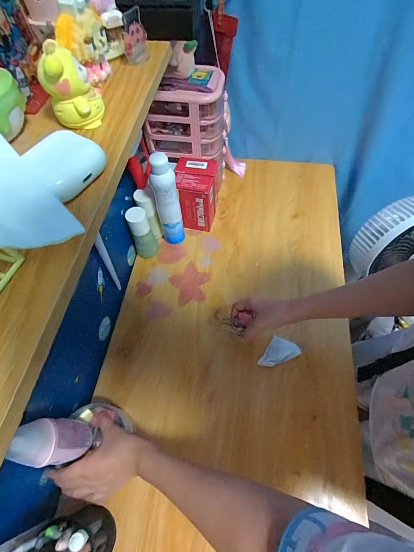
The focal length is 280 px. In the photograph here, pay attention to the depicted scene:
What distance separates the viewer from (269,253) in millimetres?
728

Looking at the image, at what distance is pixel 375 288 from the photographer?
0.41 meters

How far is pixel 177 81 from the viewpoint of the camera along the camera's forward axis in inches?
24.19

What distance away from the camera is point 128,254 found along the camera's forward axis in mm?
713

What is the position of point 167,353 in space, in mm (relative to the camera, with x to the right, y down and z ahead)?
(-85, 164, 599)

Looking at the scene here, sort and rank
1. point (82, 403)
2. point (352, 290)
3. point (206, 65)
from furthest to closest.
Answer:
point (206, 65) > point (82, 403) > point (352, 290)

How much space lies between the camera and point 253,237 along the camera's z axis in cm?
74.6

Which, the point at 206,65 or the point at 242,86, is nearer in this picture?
the point at 206,65

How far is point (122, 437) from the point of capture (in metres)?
0.43

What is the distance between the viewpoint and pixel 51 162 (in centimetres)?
18.2

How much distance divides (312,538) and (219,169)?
0.81 m

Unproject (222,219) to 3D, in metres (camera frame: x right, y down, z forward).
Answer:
(0.044, -0.157, 0.785)

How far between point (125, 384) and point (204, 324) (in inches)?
8.07

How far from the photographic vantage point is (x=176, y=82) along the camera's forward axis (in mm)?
611

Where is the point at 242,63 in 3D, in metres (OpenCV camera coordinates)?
(0.087, -0.522, 0.695)

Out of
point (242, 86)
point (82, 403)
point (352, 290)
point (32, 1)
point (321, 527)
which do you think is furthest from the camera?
point (242, 86)

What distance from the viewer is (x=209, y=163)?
2.282ft

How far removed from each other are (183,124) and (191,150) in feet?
0.24

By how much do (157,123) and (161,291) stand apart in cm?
40.0

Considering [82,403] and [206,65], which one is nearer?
[82,403]

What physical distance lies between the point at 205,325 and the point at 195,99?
1.588 feet

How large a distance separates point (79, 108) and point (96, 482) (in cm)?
48.0
